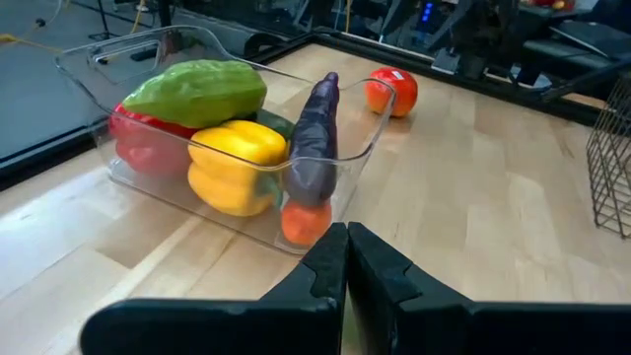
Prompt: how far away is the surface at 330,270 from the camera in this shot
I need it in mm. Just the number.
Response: 70

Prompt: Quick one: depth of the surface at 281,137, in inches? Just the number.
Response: 10

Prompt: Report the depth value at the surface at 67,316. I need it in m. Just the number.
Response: 0.20

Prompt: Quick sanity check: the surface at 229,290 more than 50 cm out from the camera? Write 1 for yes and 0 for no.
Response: 0

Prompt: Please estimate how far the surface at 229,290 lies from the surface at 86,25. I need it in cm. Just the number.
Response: 388

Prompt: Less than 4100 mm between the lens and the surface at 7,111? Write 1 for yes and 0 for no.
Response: 1

